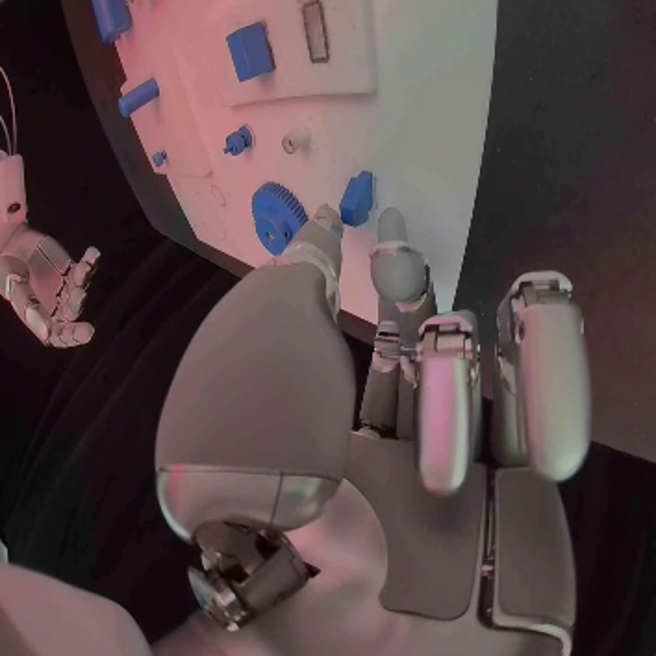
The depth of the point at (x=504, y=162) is 89 millimetres.
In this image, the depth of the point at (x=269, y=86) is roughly 121 millimetres.
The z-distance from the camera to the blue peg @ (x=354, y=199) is 131 millimetres.
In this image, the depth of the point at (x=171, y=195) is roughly 347 millimetres.
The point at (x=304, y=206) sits 192 millimetres from the camera.
